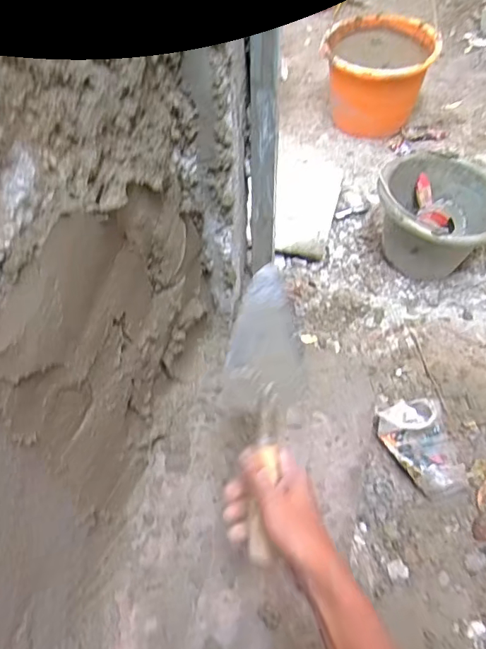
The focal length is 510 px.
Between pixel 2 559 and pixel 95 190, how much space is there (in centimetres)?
34.1

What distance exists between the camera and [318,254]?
1.007 meters

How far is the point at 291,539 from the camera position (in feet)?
1.478

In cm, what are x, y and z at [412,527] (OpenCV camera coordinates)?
(23.7, 28.2, 71.1)

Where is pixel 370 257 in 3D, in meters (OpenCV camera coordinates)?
(0.265, -0.139, 1.059)

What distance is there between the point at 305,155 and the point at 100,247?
3.042 ft

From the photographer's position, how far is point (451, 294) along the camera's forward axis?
991mm

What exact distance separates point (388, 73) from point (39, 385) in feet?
3.622

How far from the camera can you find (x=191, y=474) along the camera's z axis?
72.7cm

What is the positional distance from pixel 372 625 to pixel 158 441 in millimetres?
417

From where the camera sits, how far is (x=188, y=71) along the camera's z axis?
58.7cm

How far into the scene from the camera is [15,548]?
1.517 feet

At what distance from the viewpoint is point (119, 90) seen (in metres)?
0.482

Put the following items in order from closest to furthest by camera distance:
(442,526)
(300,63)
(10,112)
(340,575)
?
(10,112)
(340,575)
(442,526)
(300,63)

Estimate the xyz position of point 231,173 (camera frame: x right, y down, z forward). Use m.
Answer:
(-0.016, -0.206, 0.695)

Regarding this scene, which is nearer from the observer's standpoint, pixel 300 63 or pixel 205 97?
pixel 205 97

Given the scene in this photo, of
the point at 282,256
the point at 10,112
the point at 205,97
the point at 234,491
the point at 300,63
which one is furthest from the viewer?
the point at 300,63

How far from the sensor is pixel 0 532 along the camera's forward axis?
433 millimetres

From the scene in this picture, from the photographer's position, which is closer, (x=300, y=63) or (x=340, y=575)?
(x=340, y=575)

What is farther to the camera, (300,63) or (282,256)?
(300,63)

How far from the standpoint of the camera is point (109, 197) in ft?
1.564

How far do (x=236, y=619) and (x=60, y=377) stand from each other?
1.213 feet

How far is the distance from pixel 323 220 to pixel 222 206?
389 mm
